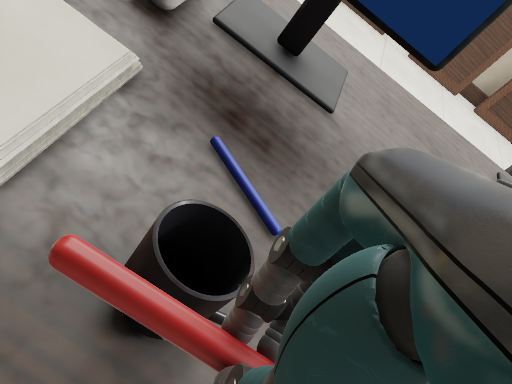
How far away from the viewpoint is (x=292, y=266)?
16.3cm

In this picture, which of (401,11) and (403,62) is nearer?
(401,11)

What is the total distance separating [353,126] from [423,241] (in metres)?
0.759

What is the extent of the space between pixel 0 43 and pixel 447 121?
3.284 m

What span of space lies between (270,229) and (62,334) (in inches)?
10.22

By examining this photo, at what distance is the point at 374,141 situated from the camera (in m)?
0.827

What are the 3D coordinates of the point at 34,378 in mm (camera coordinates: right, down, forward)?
(-161, 135, 328)

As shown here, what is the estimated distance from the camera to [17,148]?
0.400 metres

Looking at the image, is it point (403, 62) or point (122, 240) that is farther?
point (403, 62)

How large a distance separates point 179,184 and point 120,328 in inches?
7.11

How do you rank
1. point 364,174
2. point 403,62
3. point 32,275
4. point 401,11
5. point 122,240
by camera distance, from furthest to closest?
point 403,62, point 401,11, point 122,240, point 32,275, point 364,174

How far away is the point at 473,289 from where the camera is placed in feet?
0.217

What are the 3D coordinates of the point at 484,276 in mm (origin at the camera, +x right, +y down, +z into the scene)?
(33, 12, 66)

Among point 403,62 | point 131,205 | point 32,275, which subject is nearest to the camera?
point 32,275

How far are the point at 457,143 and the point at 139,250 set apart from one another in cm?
89.9

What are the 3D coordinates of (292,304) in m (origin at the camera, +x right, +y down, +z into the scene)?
(0.015, 0.046, 0.184)

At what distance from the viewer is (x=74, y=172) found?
445mm

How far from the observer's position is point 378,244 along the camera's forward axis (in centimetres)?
10.5

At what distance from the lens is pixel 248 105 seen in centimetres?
67.4

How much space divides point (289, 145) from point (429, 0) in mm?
311

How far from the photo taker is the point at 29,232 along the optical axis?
0.387 metres

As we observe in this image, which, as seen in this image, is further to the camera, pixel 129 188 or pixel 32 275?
pixel 129 188

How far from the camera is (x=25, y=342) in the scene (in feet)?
1.109
